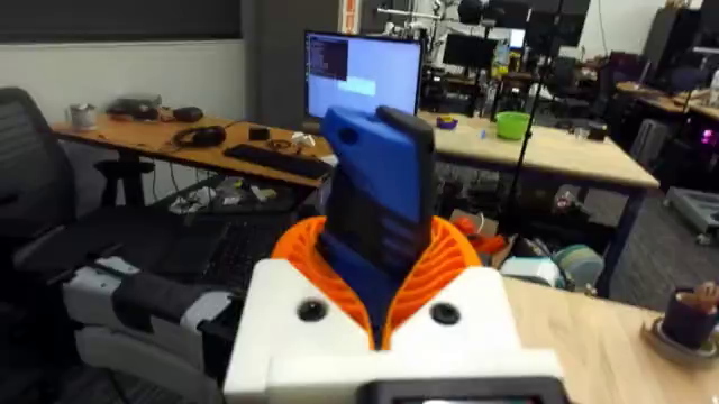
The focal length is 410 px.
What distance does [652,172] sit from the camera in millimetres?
4250

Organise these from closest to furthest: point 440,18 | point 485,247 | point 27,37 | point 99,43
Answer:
point 485,247 < point 27,37 < point 99,43 < point 440,18

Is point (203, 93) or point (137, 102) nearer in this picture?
point (137, 102)

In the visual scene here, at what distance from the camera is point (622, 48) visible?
5.57 m

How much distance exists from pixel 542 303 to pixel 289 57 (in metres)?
2.65

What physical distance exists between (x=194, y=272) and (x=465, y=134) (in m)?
1.89

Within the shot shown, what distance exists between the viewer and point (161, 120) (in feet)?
6.49

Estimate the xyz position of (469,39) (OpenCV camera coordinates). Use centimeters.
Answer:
(119.7, -178.4, 469.1)

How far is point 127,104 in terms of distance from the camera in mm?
2039

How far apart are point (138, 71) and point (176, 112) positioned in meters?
0.48

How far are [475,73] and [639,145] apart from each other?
6.311 feet

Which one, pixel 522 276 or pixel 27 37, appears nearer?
pixel 522 276

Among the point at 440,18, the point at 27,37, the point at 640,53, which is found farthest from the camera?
the point at 640,53

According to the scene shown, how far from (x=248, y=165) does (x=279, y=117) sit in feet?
5.69

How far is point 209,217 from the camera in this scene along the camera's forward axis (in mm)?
998

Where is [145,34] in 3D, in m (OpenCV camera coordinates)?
(-1.193, -0.883, 2.236)

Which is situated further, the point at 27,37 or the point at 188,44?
the point at 188,44

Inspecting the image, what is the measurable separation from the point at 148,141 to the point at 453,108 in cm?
269.8

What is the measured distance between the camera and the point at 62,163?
1626mm

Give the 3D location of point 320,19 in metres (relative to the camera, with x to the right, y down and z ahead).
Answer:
(-0.296, -1.202, 2.797)

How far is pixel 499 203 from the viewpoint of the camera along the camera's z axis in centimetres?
260.8

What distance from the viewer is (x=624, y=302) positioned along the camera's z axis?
230.0cm

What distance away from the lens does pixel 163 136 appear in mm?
1774
